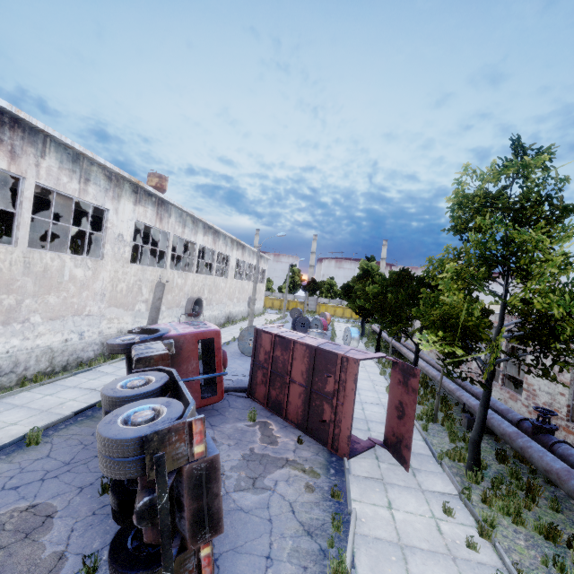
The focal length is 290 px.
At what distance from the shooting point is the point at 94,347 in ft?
48.7

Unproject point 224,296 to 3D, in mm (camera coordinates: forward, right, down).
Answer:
(32156, -6984, 1055)

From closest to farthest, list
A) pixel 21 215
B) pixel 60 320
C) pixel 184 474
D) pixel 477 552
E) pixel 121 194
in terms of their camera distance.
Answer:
pixel 184 474 < pixel 477 552 < pixel 21 215 < pixel 60 320 < pixel 121 194

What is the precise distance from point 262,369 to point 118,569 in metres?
8.07

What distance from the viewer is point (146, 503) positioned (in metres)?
4.36

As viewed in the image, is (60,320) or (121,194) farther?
(121,194)

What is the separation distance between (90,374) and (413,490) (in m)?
13.9

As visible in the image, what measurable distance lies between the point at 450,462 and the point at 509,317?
385 inches

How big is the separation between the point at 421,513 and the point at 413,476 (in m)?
1.49

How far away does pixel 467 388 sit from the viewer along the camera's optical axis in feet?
46.9

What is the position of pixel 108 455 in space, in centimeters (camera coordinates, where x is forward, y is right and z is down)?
(410, -254, 240)

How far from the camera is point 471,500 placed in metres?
7.59

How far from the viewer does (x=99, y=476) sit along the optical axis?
6910mm

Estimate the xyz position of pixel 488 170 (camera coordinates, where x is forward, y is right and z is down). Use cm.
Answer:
(812, 569, -328)

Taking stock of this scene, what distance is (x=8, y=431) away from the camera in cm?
820

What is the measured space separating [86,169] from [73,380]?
31.1ft

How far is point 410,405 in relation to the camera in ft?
28.2

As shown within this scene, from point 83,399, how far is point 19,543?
6.41 metres

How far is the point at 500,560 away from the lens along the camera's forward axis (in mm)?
5871

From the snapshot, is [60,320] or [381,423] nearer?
[381,423]

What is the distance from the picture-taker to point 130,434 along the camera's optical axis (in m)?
4.14

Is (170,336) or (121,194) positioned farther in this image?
(121,194)

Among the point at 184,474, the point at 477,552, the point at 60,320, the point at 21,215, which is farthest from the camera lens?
the point at 60,320
